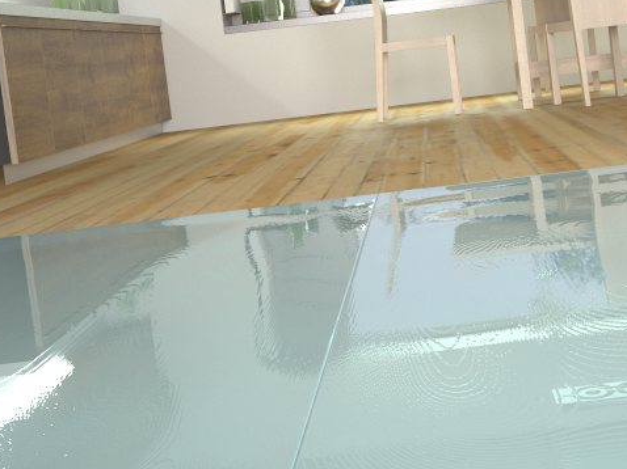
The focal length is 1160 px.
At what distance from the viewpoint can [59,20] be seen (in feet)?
19.8

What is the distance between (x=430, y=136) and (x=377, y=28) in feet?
5.07

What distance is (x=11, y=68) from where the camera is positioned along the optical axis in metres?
5.30

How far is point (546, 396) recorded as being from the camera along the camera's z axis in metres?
1.29

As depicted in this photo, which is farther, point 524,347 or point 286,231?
point 286,231

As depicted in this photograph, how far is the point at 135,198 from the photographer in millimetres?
4016

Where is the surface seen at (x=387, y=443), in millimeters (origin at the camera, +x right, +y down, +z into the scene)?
(77, 212, 1219)

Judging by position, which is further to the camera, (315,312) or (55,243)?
(55,243)

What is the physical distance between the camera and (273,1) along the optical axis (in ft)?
26.8

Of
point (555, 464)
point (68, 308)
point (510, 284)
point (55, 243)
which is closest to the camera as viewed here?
point (555, 464)

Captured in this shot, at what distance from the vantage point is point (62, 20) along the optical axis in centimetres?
607

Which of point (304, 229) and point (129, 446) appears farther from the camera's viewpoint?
point (304, 229)

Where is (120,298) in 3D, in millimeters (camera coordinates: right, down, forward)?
(-354, 114, 2231)

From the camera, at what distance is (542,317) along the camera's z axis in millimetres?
1635

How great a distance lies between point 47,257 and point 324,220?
66cm

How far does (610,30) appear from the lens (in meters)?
6.11

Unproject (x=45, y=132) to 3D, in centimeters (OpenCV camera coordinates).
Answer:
(-126, -49, 567)

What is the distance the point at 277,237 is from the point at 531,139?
1.87 meters

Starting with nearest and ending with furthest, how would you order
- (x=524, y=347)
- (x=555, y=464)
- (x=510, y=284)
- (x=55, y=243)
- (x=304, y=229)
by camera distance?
(x=555, y=464) < (x=524, y=347) < (x=510, y=284) < (x=304, y=229) < (x=55, y=243)

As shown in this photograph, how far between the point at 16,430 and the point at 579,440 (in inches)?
27.2

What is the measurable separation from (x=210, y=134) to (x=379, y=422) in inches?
244

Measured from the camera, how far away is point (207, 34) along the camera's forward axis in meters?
8.21

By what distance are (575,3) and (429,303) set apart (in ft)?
13.8
